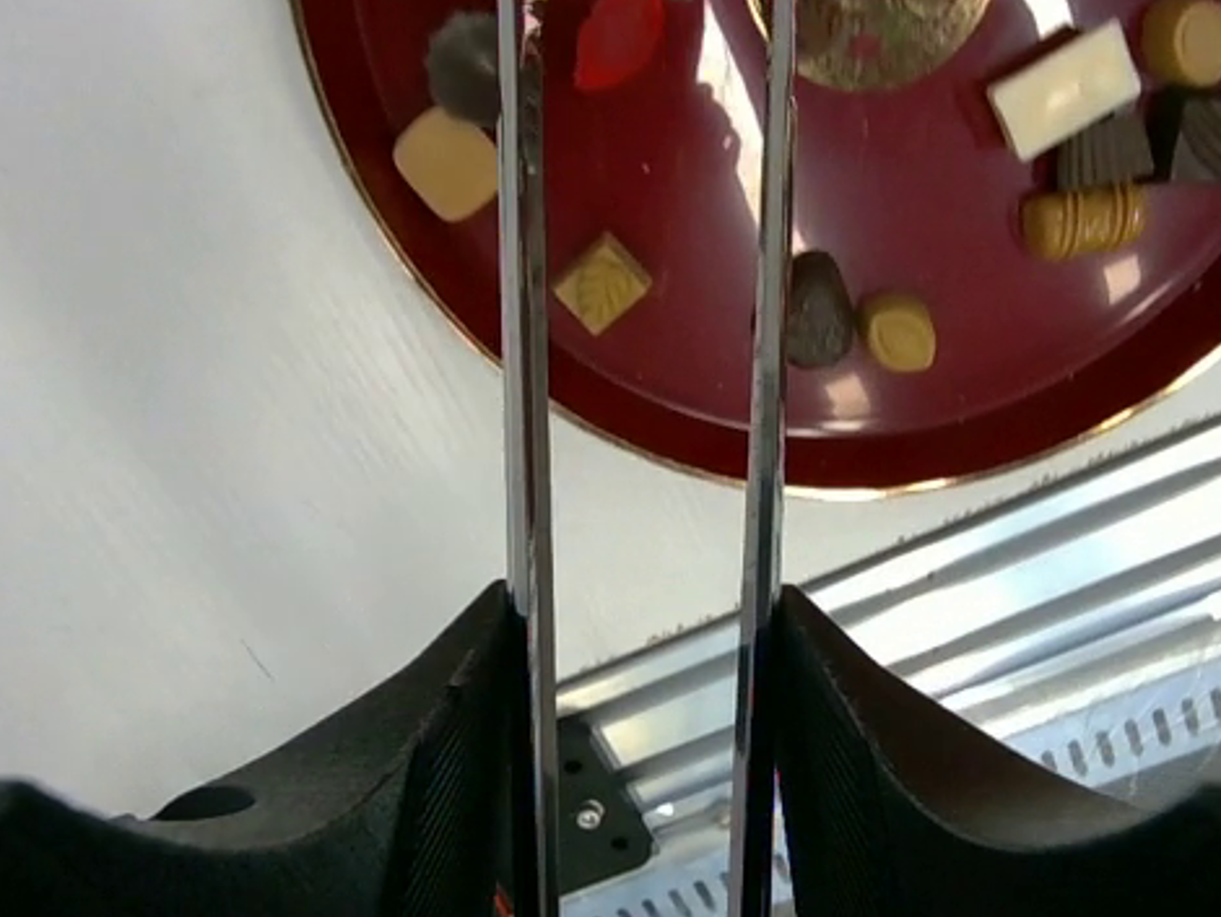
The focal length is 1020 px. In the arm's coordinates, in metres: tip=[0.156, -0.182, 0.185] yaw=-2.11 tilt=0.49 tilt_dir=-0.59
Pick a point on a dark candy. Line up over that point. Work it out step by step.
Dark candy: pixel (1201, 131)
Where the gripper would land: (629, 330)
Gap right in the image: about 0.157 m
Gap up in the image: about 0.060 m
Image right, in the arm's axes = (cos(yaw), sin(yaw)) = (cos(-2.11), sin(-2.11)) = (-0.513, -0.858)
Image up, in the arm's axes = (-sin(yaw), cos(yaw)) = (0.858, -0.513)
Move = gap right * image right + gap up * image up = 0.157 * (-0.513, -0.858) + 0.060 * (0.858, -0.513) = (-0.029, -0.165) m
Goal = tip + move = (0.156, -0.182) + (-0.029, -0.165) = (0.127, -0.347) m
Length of the move = sqrt((-0.029)^2 + (-0.165)^2) = 0.168 m
Lined up before the move (within 0.02 m)? 0.168 >= 0.02, so no
